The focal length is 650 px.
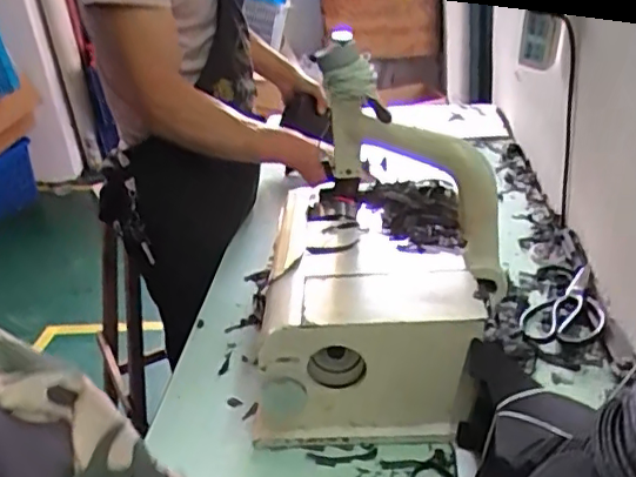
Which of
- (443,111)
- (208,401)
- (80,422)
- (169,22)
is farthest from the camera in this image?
(443,111)

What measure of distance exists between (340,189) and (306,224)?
0.07 m

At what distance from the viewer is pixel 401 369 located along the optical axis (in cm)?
64.6

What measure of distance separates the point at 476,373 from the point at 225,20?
25.29 inches

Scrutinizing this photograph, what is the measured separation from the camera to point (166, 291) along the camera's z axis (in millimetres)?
1026

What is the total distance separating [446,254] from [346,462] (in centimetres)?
24.2

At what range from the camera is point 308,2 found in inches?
87.00

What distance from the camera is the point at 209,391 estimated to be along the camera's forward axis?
0.78m

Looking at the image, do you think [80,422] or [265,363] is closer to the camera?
[80,422]

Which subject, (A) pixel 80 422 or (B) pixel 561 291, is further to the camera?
(B) pixel 561 291

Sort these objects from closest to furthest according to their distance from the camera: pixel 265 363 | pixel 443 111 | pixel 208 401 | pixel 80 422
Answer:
pixel 80 422
pixel 265 363
pixel 208 401
pixel 443 111

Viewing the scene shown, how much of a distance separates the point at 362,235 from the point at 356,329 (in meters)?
0.17

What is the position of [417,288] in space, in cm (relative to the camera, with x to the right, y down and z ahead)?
(10.2, 5.1, 66.7)

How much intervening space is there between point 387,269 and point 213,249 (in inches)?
14.08

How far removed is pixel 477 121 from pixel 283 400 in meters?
0.86

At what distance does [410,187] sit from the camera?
0.80 m

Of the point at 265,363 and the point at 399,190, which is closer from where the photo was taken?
the point at 265,363

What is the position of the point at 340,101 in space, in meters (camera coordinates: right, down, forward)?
(0.025, -0.151, 0.720)

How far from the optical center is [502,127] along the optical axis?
48.34 inches

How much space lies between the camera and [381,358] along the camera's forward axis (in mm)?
644

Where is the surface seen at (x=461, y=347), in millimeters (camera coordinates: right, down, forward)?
(136, 103, 622)

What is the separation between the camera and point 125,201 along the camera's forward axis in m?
1.04

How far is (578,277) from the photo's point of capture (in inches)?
34.65
